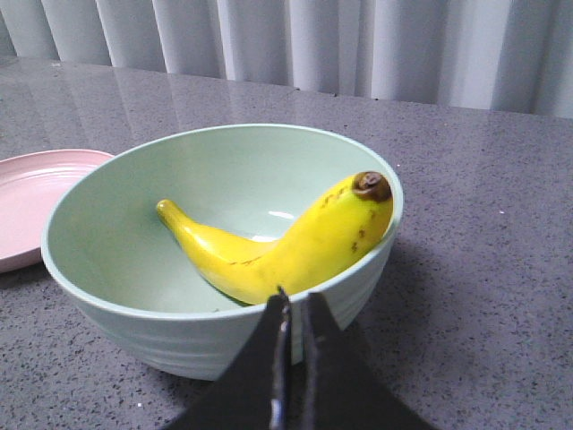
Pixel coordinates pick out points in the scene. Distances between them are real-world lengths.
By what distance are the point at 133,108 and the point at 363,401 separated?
666 millimetres

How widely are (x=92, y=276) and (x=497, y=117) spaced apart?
1.671 ft

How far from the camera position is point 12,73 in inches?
34.58

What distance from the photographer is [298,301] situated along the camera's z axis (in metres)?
0.106

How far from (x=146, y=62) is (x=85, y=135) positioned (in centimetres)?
29.7

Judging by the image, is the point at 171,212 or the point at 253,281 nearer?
the point at 253,281

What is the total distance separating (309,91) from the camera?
0.687 m

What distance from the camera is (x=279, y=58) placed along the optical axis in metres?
0.698

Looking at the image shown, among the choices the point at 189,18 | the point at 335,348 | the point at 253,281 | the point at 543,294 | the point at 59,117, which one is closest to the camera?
the point at 335,348

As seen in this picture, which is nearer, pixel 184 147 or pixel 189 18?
pixel 184 147

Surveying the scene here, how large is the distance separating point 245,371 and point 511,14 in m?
0.572

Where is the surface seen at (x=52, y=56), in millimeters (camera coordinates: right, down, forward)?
(-503, -315, 936)

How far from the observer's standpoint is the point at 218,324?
0.167 m

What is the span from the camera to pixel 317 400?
2.69 inches

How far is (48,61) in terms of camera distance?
951mm

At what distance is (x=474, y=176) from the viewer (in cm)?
43.8

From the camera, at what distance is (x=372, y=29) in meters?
0.612

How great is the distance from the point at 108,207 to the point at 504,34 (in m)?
0.492

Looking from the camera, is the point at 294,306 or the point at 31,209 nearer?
the point at 294,306

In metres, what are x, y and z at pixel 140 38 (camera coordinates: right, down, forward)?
(-0.271, -0.301, 0.798)

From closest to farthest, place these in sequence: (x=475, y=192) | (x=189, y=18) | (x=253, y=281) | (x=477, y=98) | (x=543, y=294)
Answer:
1. (x=253, y=281)
2. (x=543, y=294)
3. (x=475, y=192)
4. (x=477, y=98)
5. (x=189, y=18)

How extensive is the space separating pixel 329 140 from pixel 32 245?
268mm

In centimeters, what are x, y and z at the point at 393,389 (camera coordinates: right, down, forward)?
(5.7, 10.2, 24.5)
